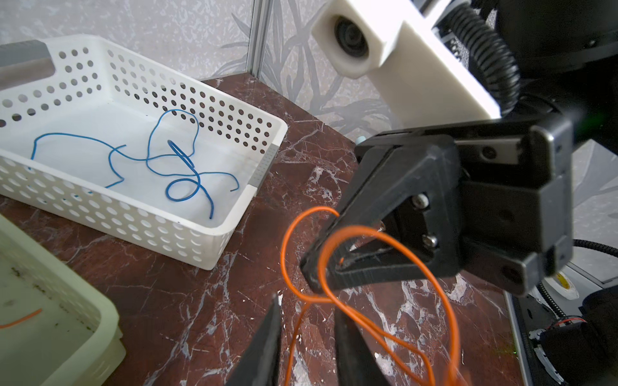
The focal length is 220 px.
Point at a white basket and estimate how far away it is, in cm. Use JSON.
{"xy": [106, 94], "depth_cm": 33.3}
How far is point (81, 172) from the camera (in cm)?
25.0
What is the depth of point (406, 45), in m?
0.090
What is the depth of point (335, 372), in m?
0.214
